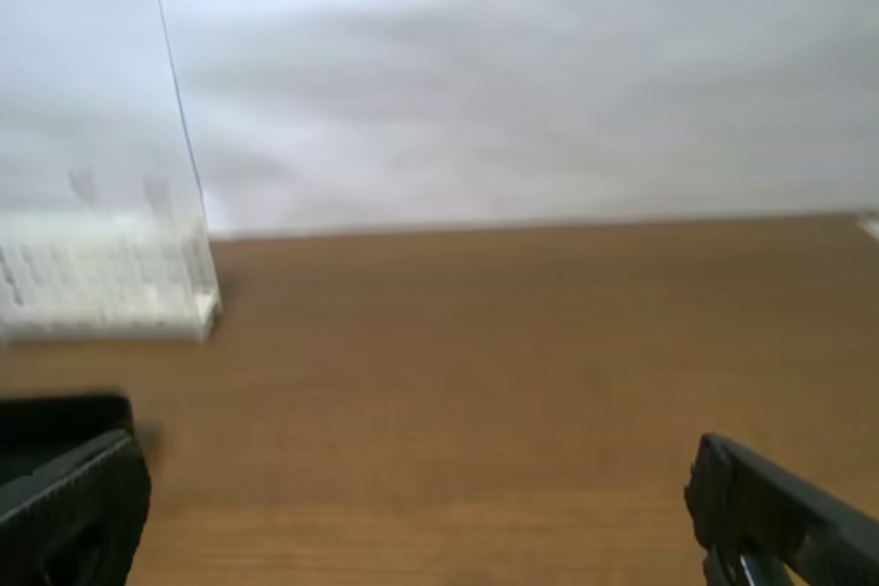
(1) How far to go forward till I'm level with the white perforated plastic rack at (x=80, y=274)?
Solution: Around 11.3 in to go.
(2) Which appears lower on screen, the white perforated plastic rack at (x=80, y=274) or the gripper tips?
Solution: The gripper tips are lower in the shot.
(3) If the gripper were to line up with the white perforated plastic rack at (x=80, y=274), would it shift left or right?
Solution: left
